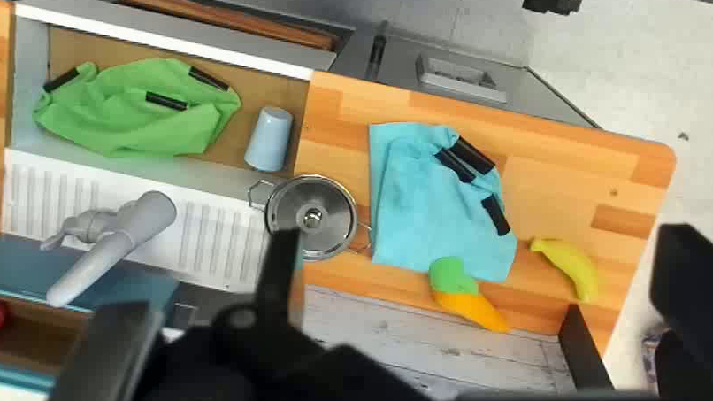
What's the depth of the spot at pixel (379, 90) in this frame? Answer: 67.4 centimeters
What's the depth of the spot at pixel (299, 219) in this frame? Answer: 71.6 centimeters
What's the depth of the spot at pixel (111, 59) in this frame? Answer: 79.9 centimeters
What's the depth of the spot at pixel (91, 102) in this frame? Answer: 80.2 centimeters
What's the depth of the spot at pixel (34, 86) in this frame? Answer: 77.8 centimeters
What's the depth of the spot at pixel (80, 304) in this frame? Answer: 64.5 centimeters
